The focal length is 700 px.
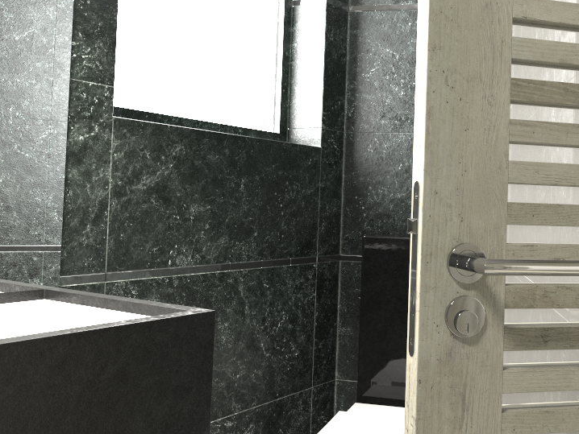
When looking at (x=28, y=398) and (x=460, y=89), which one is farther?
(x=28, y=398)

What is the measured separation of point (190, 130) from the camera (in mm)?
2422

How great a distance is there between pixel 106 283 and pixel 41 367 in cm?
87

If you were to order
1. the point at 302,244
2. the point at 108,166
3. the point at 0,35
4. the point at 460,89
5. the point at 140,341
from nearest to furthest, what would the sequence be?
the point at 460,89
the point at 140,341
the point at 0,35
the point at 108,166
the point at 302,244

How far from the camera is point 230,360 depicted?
103 inches

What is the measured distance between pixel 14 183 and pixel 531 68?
4.46 feet

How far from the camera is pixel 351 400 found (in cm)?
314

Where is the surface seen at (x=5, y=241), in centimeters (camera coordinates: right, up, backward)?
(-71, -6, -189)

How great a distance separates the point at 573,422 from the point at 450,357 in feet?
0.79

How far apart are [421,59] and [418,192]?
0.68 ft

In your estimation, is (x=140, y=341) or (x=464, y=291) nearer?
(x=464, y=291)

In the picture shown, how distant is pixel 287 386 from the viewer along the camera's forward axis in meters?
2.90

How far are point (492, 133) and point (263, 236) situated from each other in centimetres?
174

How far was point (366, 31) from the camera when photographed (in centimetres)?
310

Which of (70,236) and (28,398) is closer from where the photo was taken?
(28,398)

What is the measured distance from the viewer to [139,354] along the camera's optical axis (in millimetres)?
1498

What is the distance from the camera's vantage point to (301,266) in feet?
9.64

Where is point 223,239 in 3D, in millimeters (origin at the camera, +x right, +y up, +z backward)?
(-229, -79, -2571)

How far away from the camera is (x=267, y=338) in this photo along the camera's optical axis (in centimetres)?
279

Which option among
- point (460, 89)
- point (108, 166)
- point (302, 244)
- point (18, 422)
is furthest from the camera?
point (302, 244)

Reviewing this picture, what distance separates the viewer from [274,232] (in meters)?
2.79

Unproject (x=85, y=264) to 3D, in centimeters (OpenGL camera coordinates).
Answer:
(-58, -13, -213)

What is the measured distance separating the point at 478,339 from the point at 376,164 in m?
2.07
